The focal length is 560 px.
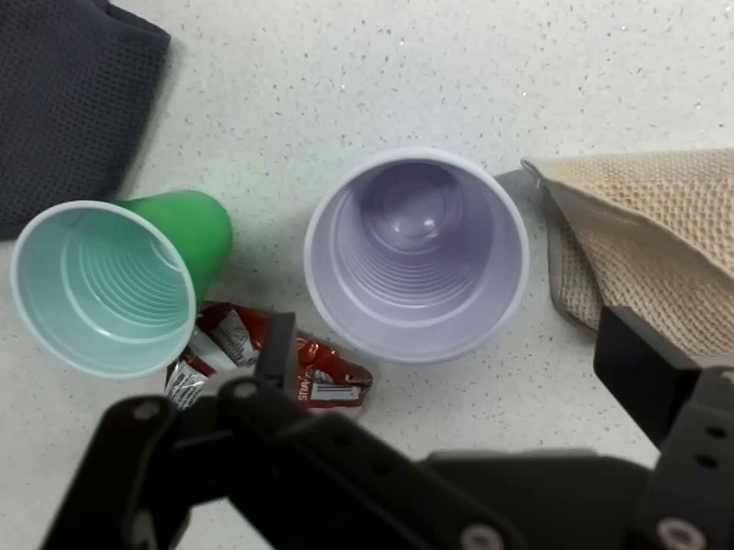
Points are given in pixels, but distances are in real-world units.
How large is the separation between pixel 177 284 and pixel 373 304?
0.151m

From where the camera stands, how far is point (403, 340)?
254mm

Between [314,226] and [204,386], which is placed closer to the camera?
[314,226]

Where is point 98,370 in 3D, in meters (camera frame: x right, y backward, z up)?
(-0.133, -0.272, -0.047)

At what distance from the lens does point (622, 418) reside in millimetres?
391

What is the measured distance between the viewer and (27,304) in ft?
0.887

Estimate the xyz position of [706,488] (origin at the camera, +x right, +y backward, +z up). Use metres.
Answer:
(0.047, -0.080, -0.030)

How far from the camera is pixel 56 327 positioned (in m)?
0.279

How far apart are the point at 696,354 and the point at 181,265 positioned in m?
0.275

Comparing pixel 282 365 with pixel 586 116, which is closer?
pixel 282 365

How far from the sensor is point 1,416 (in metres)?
0.435

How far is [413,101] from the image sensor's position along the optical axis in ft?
1.100

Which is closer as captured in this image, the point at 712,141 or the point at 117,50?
the point at 117,50

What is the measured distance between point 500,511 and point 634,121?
0.306 meters

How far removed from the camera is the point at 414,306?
27.8 cm

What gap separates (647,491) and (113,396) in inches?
16.45

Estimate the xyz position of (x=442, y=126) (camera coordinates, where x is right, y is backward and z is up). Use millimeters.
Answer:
(45, -338, 89)

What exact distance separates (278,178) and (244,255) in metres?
0.058

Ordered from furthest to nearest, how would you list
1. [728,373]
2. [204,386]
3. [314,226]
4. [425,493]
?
[204,386] > [314,226] > [728,373] > [425,493]

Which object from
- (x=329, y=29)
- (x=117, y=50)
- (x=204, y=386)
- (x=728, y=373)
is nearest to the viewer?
(x=728, y=373)

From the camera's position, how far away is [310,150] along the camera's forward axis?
1.144 feet

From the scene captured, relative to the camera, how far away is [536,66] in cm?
32.4

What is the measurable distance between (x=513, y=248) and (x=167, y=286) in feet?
0.704
